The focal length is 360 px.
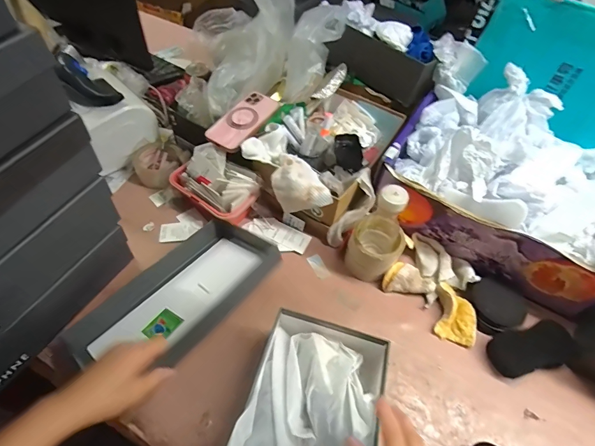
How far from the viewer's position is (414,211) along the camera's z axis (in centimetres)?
64.3

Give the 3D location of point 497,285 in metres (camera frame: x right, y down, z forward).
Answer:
(0.343, 0.106, 0.624)

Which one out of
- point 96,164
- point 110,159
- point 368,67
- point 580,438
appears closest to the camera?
point 96,164

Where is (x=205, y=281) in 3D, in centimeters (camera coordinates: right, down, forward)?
(-16.3, 10.2, 62.4)

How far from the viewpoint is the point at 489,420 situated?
0.518 m

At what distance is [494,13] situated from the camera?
24.90 inches

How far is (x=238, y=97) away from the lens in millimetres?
678

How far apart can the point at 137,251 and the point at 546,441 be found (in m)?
0.702

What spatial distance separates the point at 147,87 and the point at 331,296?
2.237 feet

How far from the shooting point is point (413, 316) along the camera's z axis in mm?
603

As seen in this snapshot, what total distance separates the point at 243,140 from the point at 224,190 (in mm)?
104

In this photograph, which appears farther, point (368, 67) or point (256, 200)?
point (368, 67)

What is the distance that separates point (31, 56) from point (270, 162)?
37.1 cm

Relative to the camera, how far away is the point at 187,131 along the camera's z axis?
0.757 m

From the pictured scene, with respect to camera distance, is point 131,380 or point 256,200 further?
point 256,200

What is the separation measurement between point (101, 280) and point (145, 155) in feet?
0.974

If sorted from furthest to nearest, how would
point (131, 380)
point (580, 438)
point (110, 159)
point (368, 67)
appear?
point (368, 67), point (110, 159), point (580, 438), point (131, 380)

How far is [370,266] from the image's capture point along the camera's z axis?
1.909 ft

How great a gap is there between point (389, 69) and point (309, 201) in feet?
3.031

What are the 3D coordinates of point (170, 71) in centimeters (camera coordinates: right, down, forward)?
(-34.9, -41.5, 96.9)

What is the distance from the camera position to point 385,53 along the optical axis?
1.267m

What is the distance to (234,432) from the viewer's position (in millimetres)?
388

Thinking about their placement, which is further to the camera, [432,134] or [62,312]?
[432,134]
